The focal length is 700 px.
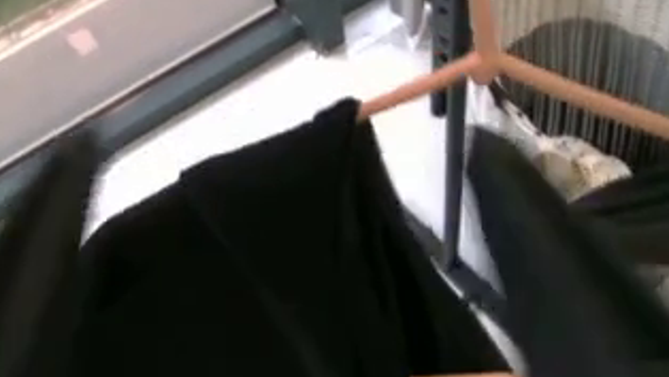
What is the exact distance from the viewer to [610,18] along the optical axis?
124.1cm

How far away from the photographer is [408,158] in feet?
4.90

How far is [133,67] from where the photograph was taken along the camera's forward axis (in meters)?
1.53

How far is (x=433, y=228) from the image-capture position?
4.536 ft

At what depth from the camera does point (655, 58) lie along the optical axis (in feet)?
3.99

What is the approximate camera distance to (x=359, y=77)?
1621 mm

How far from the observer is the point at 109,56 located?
1.48 m

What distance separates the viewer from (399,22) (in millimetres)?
1723

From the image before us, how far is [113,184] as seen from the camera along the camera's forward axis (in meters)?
1.49
